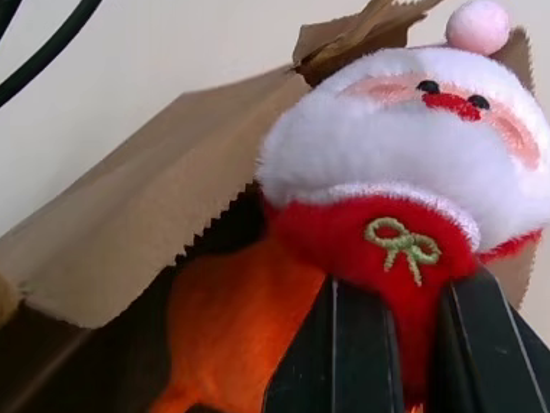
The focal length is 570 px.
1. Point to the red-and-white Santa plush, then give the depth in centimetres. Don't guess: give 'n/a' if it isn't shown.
(419, 168), 8.7 cm
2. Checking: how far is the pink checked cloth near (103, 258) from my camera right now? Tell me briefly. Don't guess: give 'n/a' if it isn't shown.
n/a
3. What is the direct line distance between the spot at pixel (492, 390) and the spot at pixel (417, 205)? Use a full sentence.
The segment joining the spot at pixel (492, 390) and the spot at pixel (417, 205) has a length of 2.6 cm.
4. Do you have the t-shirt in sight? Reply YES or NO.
NO
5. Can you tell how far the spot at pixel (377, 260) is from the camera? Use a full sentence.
The spot at pixel (377, 260) lies at roughly 7.5 cm from the camera.
